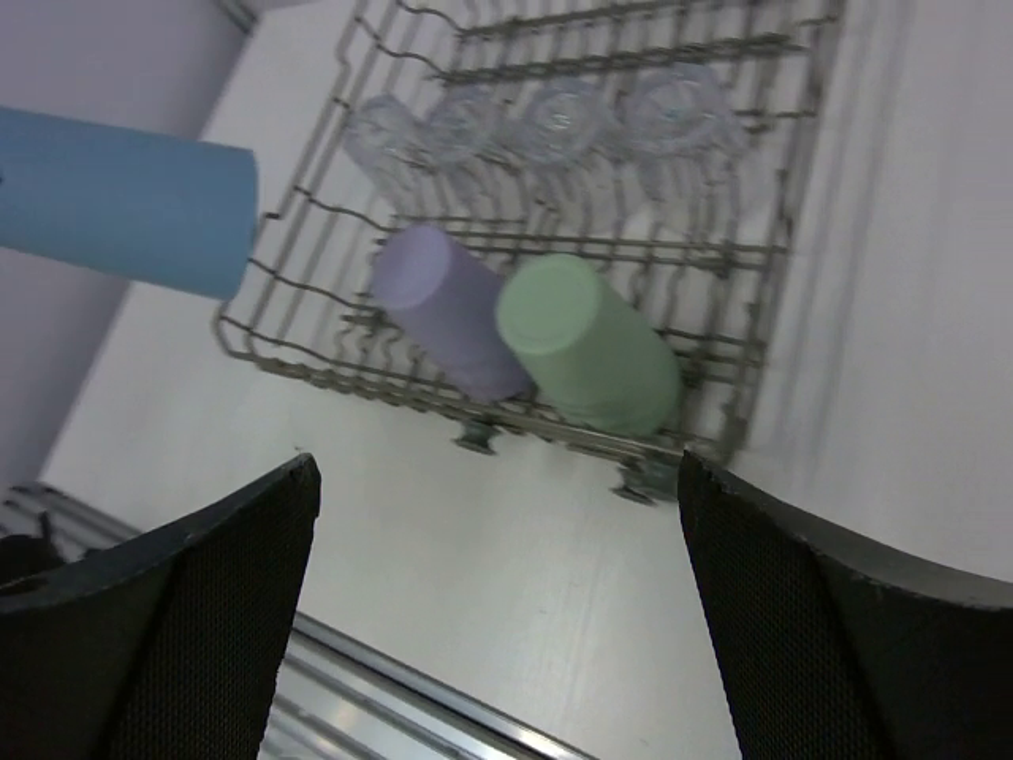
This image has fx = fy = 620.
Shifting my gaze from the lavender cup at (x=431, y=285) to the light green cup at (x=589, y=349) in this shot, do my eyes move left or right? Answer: Right.
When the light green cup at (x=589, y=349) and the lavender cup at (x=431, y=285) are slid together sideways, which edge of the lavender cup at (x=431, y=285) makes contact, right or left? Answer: Right.
